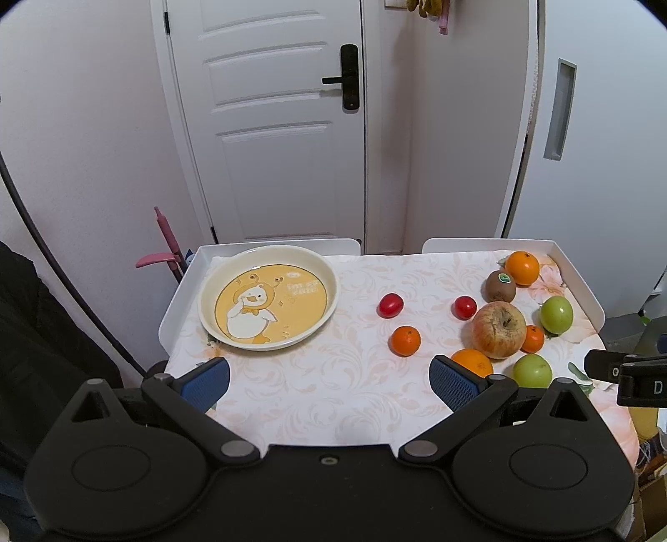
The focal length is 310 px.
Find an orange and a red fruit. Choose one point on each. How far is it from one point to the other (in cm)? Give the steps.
Orange: at (522, 264), depth ≈ 42.8 cm
Red fruit: at (390, 305), depth ≈ 40.6 cm
Offset in the image plane ≈ 23.5 cm
Depth offset = 42.8 − 40.6 = 2.2 cm
Straight-line distance = √(offset in the image plane² + depth offset²) = √(23.5² + 2.2²) = 23.6 cm
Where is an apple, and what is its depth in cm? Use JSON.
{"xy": [499, 324], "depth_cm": 32.5}
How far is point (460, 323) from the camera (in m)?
0.403
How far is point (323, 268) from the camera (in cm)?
46.0
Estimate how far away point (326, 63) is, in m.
0.965
